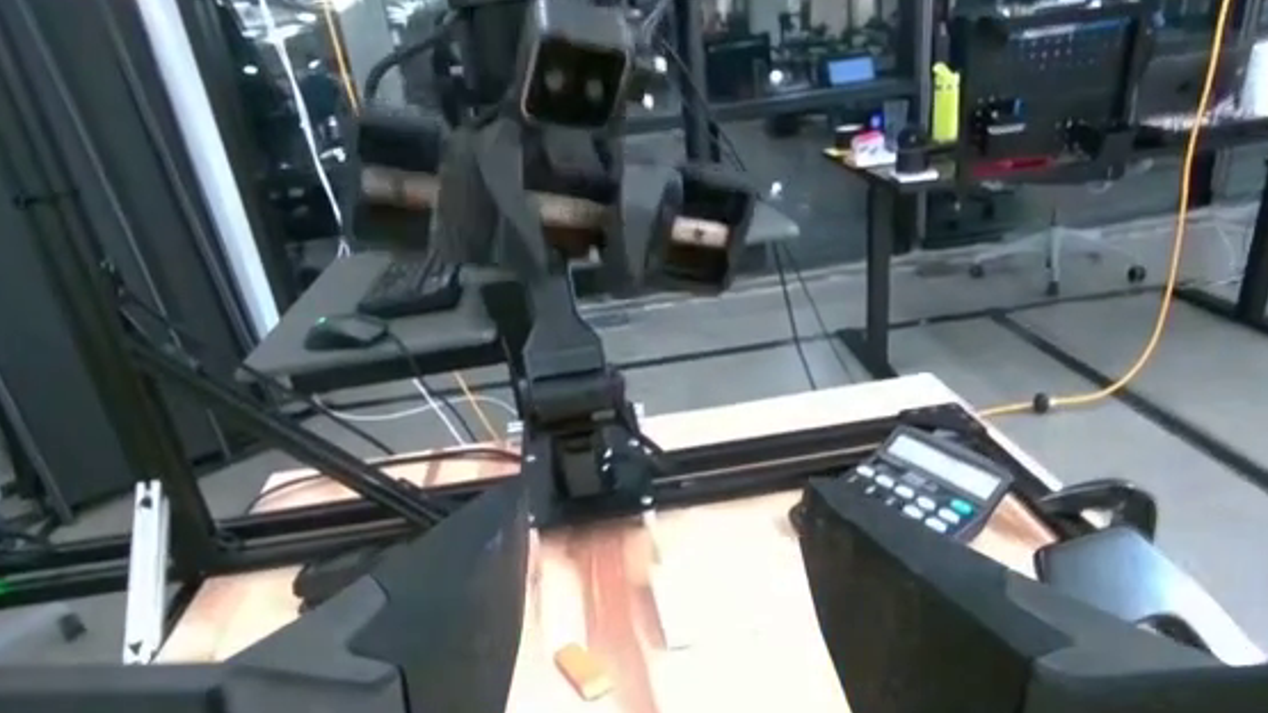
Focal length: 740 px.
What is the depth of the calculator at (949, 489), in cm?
60.4
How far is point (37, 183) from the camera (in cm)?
53.3
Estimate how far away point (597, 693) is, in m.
0.499
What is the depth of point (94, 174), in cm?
257.7
